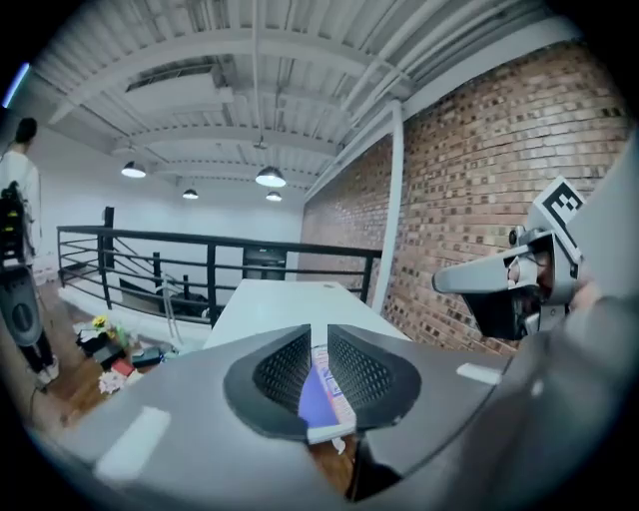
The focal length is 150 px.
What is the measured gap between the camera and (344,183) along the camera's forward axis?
8.435 ft

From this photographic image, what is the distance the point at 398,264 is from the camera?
1275 millimetres

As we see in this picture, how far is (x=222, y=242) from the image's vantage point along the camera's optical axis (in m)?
1.045

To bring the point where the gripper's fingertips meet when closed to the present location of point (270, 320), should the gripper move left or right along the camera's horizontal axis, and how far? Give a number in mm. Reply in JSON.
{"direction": "left", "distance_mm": 176}

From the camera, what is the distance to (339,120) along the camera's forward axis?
1.991 m

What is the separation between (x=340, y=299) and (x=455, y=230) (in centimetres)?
87.8

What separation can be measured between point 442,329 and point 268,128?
3714 mm

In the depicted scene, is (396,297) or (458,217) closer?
(458,217)

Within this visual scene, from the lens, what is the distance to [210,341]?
1.004ft

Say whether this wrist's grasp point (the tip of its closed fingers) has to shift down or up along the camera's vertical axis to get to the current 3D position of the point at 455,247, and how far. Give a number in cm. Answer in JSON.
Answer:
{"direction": "up", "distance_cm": 8.7}

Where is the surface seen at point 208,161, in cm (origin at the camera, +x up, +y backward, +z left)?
(275.2, -352.5, 337.6)

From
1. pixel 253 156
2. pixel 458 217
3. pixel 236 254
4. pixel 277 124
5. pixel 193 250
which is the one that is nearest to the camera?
pixel 458 217

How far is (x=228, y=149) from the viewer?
2.987 m

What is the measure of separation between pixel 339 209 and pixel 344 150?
103.2cm

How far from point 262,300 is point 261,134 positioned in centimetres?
256.4

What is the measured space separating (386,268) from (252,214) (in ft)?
18.919

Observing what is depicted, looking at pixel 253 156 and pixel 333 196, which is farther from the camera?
pixel 253 156

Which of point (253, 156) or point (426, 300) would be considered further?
point (253, 156)

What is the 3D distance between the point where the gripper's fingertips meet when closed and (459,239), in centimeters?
110.5

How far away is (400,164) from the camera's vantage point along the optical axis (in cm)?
110.5

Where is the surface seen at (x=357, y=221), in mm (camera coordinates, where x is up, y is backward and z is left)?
(436, -2053, -529)

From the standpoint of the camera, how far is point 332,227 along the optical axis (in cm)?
294.9

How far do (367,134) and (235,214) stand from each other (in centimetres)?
546.9

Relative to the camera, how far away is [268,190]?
5.701 metres

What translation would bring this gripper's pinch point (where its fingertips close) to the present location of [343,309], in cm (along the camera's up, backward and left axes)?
(-18.9, -49.4, -9.2)

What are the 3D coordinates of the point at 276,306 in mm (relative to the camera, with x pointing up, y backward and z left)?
(-219, -570, 176)

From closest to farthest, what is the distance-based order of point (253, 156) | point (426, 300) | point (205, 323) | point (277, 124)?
point (426, 300)
point (205, 323)
point (277, 124)
point (253, 156)
